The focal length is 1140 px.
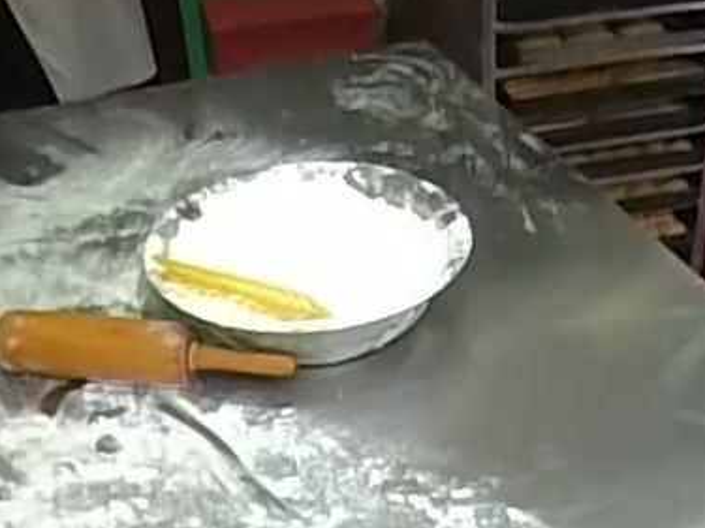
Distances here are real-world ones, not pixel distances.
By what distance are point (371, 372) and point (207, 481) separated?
203 mm

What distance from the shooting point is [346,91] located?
5.039 feet

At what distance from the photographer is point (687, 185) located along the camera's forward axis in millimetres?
2263

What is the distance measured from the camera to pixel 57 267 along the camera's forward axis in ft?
3.853

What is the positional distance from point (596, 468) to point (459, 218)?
276mm

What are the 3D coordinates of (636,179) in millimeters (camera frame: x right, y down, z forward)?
(566, -170, 2239)

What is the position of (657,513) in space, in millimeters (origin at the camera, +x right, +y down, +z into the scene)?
(227, 186, 824)

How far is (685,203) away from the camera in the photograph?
2.290m

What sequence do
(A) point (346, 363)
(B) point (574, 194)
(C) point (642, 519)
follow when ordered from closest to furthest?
(C) point (642, 519) → (A) point (346, 363) → (B) point (574, 194)

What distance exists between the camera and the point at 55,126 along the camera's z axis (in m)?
1.465

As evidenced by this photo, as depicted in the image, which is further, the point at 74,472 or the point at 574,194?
the point at 574,194

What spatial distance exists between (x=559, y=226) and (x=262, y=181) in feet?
1.075

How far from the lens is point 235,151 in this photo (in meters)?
1.366

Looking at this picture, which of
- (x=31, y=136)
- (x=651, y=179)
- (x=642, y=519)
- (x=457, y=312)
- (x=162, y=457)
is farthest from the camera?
(x=651, y=179)

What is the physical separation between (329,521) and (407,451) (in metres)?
0.095

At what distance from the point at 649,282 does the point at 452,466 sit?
0.364m

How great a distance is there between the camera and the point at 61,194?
4.332ft

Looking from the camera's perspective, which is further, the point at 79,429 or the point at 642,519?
the point at 79,429

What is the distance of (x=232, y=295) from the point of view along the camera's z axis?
0.980 m

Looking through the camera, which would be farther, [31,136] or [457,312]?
[31,136]

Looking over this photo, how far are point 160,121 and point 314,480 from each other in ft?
2.391

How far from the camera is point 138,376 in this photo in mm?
991

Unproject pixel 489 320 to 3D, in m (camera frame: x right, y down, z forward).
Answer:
(0.143, 0.059, 1.177)
